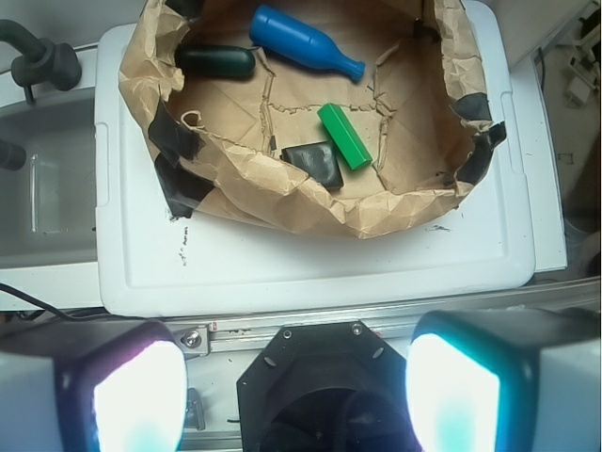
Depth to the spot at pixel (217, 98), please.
Around 0.300 metres
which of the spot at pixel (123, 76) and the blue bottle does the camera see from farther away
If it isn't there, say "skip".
The blue bottle
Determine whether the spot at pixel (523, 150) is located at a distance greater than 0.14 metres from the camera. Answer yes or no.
Yes
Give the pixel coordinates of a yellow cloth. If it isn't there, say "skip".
skip
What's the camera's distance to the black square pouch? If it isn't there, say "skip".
Around 0.268 metres
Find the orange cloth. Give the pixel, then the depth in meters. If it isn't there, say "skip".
skip
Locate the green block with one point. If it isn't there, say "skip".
(343, 136)
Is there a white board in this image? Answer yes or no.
Yes
